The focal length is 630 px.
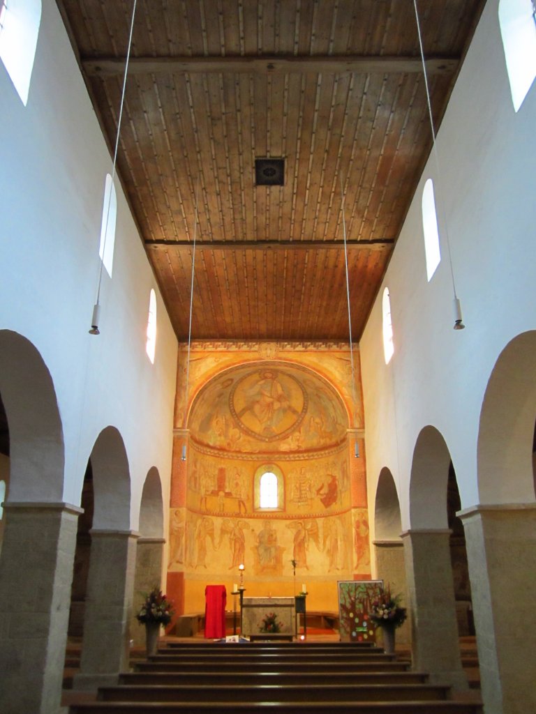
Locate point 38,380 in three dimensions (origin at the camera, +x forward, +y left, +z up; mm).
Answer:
(8109, 2946, -300)

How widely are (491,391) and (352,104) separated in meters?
5.35

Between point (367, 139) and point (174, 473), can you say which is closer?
point (367, 139)

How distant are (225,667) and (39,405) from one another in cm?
672

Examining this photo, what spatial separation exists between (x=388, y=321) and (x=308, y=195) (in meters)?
3.85

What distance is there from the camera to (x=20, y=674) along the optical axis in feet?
25.6

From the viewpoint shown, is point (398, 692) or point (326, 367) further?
point (326, 367)

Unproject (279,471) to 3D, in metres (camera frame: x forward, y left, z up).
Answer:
(21.39, -0.39, -3.89)

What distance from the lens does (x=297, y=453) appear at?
2125 cm

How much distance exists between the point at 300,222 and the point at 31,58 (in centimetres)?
711

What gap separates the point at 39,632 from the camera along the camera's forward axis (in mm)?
7965

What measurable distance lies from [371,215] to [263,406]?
31.1 ft

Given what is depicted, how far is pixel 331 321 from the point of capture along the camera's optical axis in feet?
59.9

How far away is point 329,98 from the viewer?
33.9 ft

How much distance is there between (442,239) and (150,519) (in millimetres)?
10777

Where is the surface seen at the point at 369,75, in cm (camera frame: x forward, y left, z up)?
(988, -159, 441)

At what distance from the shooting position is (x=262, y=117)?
422 inches

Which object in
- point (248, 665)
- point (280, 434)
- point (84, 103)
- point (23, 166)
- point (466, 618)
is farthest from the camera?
point (280, 434)

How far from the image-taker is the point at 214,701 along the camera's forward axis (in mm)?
10164

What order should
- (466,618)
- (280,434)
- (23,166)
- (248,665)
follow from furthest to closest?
(280,434)
(466,618)
(248,665)
(23,166)

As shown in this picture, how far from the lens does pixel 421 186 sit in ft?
38.4

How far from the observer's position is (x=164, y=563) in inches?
659

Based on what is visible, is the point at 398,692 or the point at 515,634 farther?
the point at 398,692
